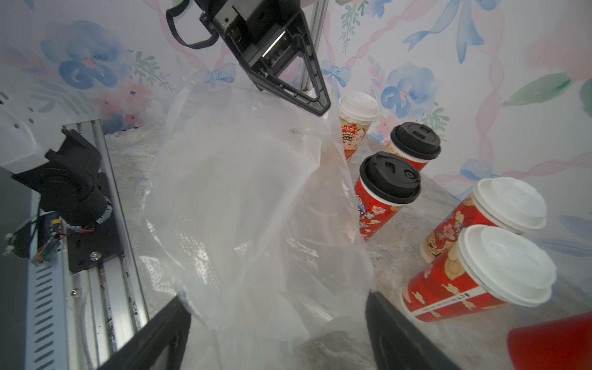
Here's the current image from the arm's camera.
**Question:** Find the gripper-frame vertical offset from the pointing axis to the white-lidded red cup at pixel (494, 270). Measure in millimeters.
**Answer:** 99 millimeters down

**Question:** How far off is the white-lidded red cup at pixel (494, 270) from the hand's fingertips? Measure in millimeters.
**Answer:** 283 millimeters

